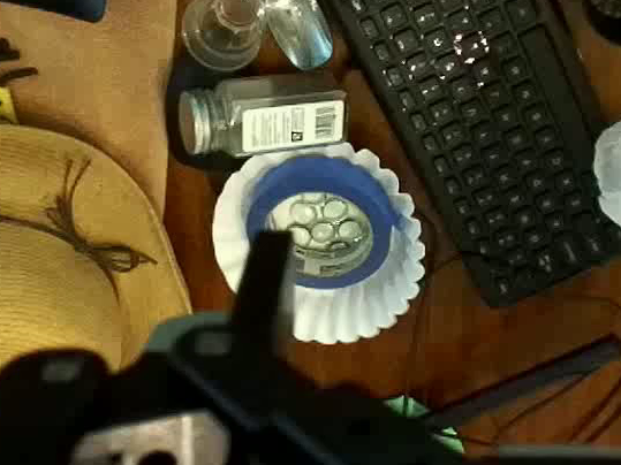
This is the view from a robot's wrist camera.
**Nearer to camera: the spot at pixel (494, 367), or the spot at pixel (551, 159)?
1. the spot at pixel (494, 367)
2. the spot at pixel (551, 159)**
2. the spot at pixel (551, 159)

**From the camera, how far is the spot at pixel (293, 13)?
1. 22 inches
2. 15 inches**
1. 22 inches

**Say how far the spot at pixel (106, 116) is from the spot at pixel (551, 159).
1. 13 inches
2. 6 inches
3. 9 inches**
1. 13 inches

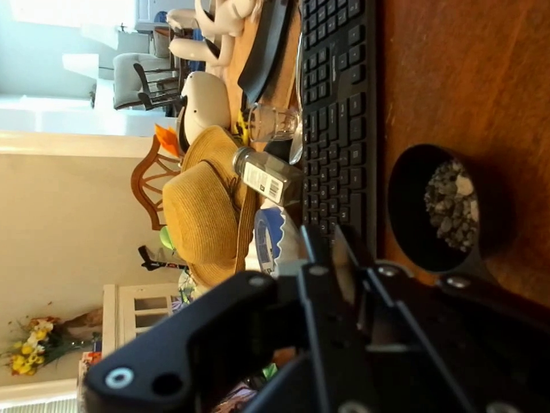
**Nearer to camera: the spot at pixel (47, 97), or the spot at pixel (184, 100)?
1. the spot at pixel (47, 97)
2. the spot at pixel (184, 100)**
2. the spot at pixel (184, 100)

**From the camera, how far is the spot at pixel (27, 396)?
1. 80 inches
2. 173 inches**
1. 80 inches

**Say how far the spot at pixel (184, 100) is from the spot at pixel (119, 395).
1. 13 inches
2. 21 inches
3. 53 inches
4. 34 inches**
4. 34 inches

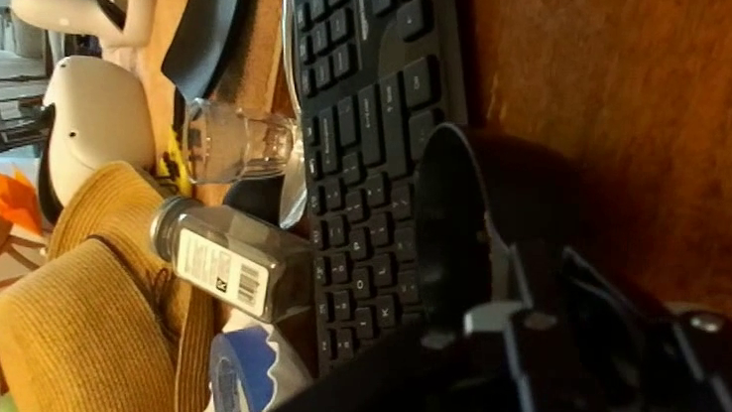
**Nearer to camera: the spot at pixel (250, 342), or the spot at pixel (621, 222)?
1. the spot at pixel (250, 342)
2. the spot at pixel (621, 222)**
2. the spot at pixel (621, 222)

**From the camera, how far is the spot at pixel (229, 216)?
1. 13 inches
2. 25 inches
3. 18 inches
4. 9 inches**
3. 18 inches

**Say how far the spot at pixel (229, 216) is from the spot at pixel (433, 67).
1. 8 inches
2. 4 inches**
1. 8 inches

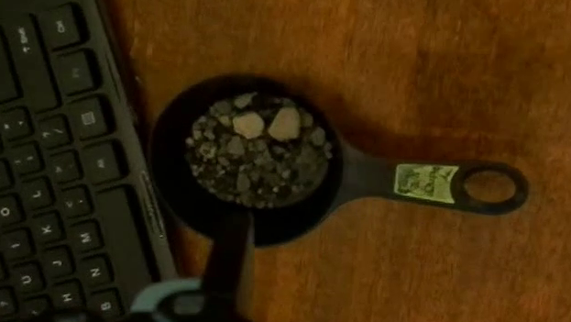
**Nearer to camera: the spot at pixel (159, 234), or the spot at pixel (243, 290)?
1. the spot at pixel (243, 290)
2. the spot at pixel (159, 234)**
1. the spot at pixel (243, 290)

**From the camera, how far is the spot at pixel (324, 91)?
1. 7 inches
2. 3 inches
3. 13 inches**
3. 13 inches

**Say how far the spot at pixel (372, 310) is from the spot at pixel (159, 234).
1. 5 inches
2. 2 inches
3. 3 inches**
1. 5 inches

